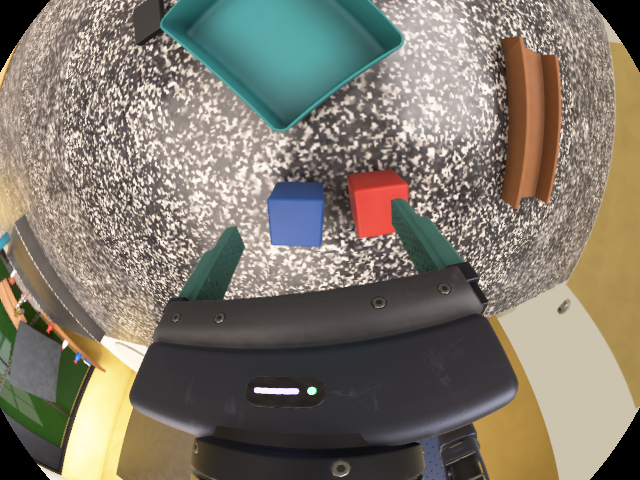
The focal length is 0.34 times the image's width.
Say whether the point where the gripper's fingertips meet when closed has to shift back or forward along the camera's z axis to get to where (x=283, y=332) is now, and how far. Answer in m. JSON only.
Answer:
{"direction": "back", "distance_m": 0.097}

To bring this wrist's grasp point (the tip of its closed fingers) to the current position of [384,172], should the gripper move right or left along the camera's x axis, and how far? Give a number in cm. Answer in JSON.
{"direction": "right", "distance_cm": 7.0}

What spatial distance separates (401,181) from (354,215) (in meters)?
0.056

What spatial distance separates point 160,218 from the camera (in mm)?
242

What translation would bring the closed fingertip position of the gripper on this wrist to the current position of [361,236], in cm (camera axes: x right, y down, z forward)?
(4.4, 0.8, 5.0)

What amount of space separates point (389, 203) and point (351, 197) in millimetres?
39

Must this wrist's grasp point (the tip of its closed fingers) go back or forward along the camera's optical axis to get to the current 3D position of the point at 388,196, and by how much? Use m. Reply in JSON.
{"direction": "forward", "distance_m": 0.028}

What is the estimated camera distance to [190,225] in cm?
25.0

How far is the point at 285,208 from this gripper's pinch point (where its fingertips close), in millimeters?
45

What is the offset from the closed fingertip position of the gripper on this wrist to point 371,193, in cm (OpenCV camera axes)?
(4.9, -2.8, 2.6)

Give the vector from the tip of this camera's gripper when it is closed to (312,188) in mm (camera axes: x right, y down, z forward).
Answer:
(-2, -38, 53)

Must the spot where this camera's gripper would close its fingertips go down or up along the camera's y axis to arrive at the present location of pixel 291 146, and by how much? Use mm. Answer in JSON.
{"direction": "up", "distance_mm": 82}

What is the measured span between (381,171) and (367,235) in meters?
0.069

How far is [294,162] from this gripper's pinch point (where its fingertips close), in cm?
9.3

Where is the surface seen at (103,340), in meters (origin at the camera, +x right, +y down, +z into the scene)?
(-1.235, 0.573, 0.699)

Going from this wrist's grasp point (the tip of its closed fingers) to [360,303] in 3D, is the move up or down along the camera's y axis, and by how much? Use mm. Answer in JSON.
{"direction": "down", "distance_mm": 29}

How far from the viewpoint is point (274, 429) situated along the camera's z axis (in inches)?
1.28

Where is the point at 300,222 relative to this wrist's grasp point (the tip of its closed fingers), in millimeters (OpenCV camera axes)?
(-13, -4, 41)

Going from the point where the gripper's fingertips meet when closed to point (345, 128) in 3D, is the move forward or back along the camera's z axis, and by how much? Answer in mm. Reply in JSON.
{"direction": "forward", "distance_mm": 40}

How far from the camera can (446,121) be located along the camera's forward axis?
0.182 metres
